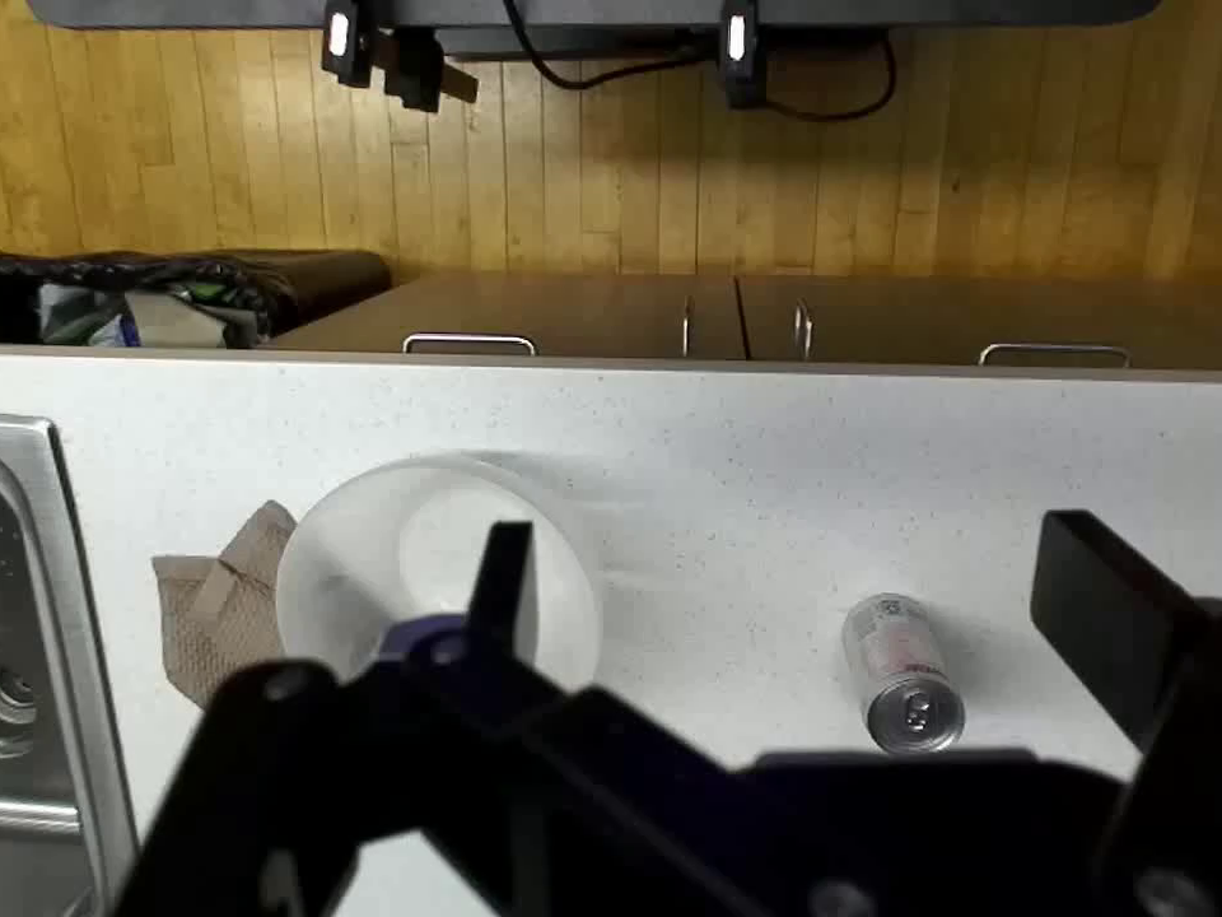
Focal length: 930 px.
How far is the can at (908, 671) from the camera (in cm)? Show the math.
Actual size: about 5.2 cm
Edges: (860, 694), (941, 657)
Size in pixels = sqrt((941 - 860)^2 + (694 - 657)^2) = 89 px
Distance from the camera = focal length * actual size / size in pixels = 930 * 5.2 / 89 = 54.3 cm
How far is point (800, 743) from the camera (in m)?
0.653
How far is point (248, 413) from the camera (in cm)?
61.4
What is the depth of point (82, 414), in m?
0.626
